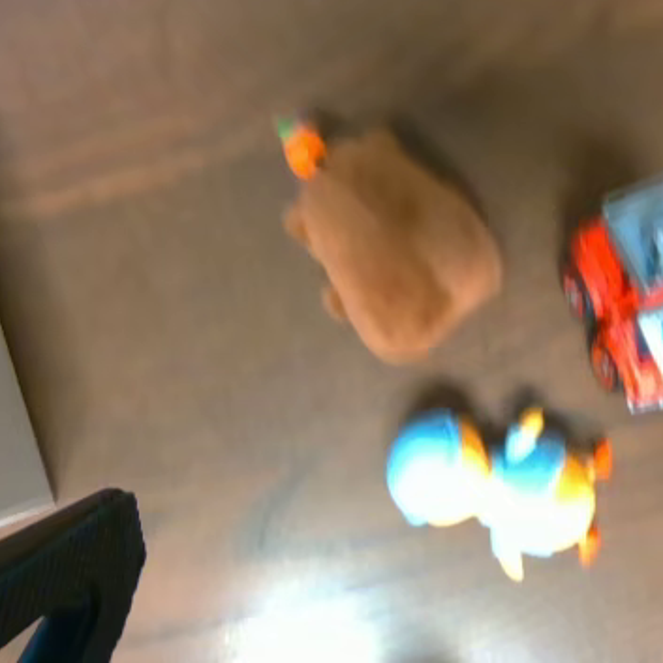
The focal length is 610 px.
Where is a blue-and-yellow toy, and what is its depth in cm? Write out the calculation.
Position in the image: (523, 487)
Endpoints: (400, 434), (596, 527)
Span in the image = √((596 - 400)² + (527 - 434)²) = 217 px
Real span ≈ 10.7 cm
Distance = focal length · real span / span in the image = 610 · 10.7 / 217 = 30.1 cm
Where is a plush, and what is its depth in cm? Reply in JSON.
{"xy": [393, 231], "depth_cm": 27.3}
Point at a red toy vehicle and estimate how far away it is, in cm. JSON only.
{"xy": [643, 267], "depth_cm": 27.2}
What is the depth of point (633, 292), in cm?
28.8
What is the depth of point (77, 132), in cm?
36.2
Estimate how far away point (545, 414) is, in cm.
33.8
